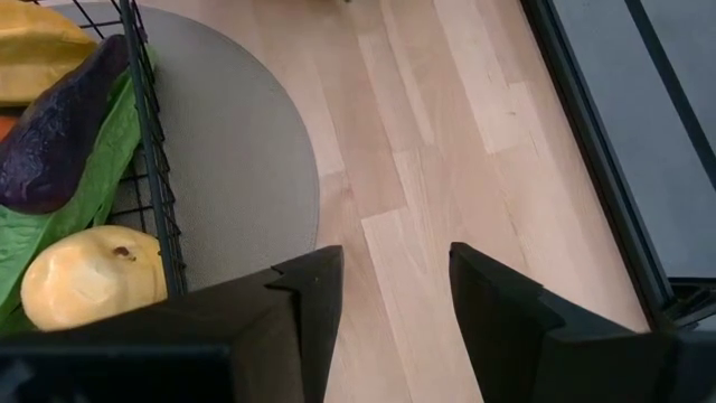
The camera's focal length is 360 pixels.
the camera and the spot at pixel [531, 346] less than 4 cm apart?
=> No
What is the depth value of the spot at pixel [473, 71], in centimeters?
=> 38.2 cm
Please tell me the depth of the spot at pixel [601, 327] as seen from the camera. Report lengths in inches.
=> 2.4 in
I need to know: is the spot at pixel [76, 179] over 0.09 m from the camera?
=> Yes
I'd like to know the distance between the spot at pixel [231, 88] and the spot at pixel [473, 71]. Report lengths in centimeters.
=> 24.9 cm
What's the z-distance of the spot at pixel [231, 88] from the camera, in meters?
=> 0.346 m
